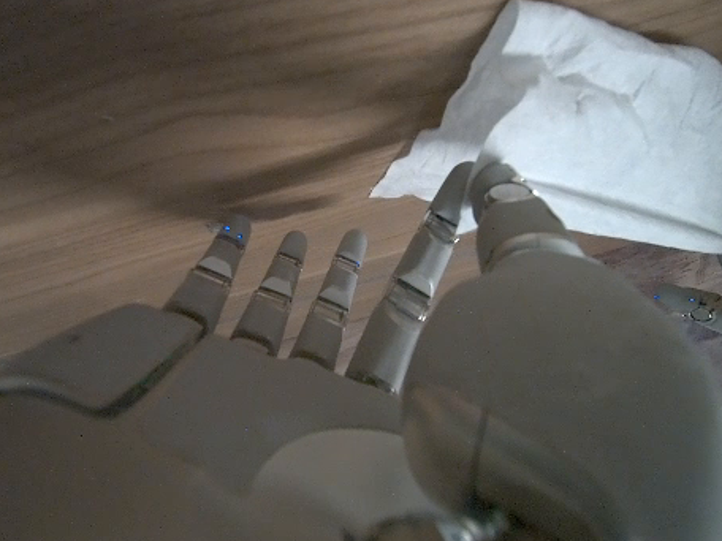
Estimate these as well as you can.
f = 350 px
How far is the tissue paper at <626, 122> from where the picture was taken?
about 15.4 cm
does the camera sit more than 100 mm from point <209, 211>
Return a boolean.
true
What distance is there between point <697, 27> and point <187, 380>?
about 22.9 cm
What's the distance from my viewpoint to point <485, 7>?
about 11.8 cm
